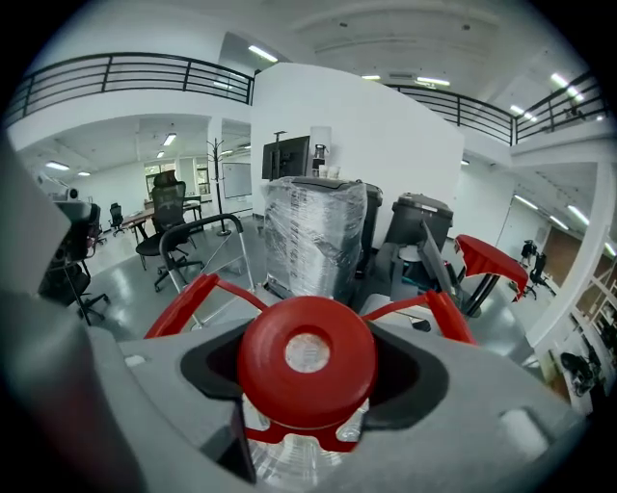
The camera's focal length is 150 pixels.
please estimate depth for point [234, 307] 98.9 centimetres
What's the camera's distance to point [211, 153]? 232.4 centimetres
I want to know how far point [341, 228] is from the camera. 80.7 centimetres
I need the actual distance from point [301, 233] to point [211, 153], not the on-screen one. 309.6 centimetres
